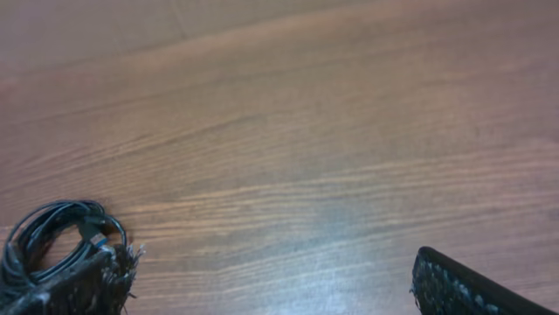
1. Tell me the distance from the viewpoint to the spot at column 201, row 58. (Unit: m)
That's 0.523 m.
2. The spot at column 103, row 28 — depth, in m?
Maybe 0.551 m.
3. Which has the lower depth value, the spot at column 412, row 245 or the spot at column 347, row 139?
The spot at column 412, row 245 is the nearer one.
